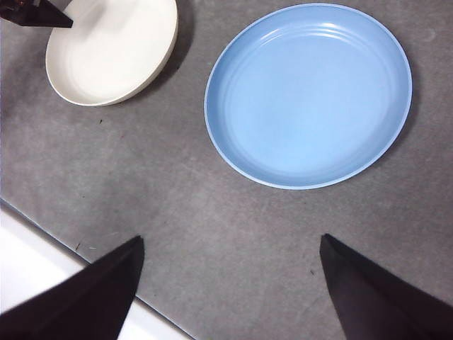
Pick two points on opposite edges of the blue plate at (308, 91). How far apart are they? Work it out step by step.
Actual size ≈ 19.9 cm
Opposite edges: (205, 96), (410, 96)
Size in pixels = 410 - 205 = 205 px
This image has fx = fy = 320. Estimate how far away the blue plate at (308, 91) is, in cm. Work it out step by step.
Distance = focal length · actual size / size in pixels = 320 · 19.9 / 205 = 31.1 cm
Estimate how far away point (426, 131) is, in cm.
29.4
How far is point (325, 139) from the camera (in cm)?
31.7
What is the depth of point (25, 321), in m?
0.070
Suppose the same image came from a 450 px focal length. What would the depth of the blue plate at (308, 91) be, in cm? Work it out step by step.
Distance = focal length · actual size / size in pixels = 450 · 19.9 / 205 = 43.7 cm
